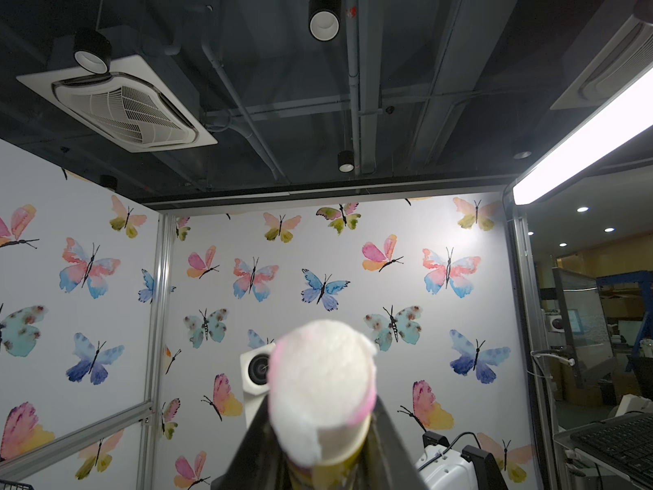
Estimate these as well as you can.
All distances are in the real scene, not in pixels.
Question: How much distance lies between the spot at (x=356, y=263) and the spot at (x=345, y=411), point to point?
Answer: Approx. 74.1 centimeters.

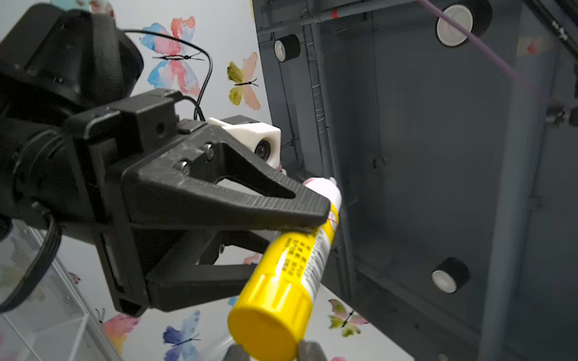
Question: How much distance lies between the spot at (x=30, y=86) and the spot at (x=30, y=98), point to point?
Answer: Approx. 0.6 centimeters.

